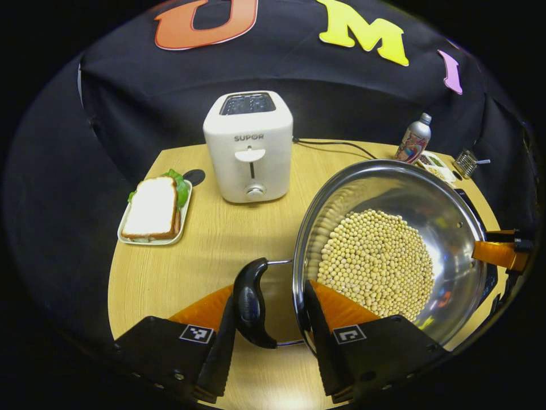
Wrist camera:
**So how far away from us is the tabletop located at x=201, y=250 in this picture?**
Approx. 254 millimeters.

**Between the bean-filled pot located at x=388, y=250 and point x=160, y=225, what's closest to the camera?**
The bean-filled pot located at x=388, y=250.

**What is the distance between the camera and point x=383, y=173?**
Approx. 182 millimeters.

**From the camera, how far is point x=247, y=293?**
Approx. 109 millimeters.

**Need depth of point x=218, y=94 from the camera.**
Approx. 393 millimeters.

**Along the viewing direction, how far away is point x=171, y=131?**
Approx. 440 millimeters.

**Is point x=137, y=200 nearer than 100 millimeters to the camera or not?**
Nope.

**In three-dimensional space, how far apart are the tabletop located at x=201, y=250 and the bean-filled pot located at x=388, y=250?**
Approx. 264 millimeters.

